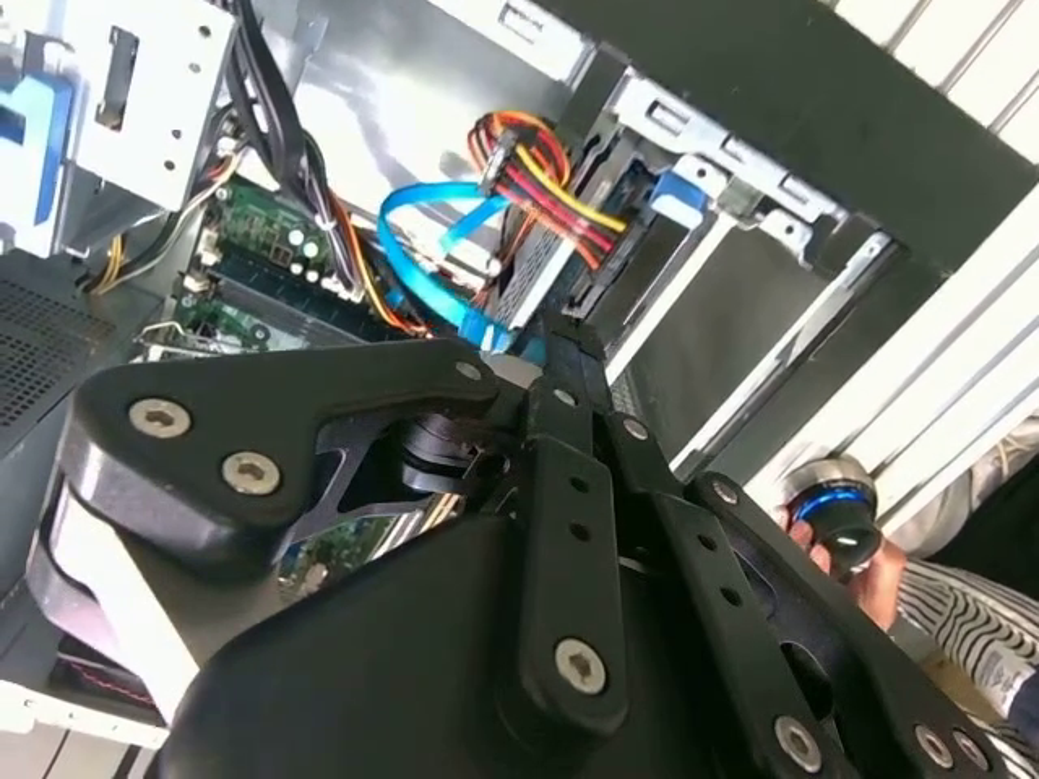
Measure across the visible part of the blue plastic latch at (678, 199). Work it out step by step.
Real size: about 1.7 cm
Edges: (656, 187), (703, 213)
Apparent size = sqrt((703 - 656)^2 + (213 - 187)^2) = 54 px
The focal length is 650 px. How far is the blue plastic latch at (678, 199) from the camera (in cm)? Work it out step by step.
Distance from the camera = focal length * real size / apparent size = 650 * 1.7 / 54 = 20.5 cm
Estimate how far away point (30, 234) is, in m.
0.202
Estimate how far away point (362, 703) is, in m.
0.057
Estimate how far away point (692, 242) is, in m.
0.214
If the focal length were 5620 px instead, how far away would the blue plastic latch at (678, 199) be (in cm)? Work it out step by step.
Distance from the camera = focal length * real size / apparent size = 5620 * 1.7 / 54 = 176.9 cm
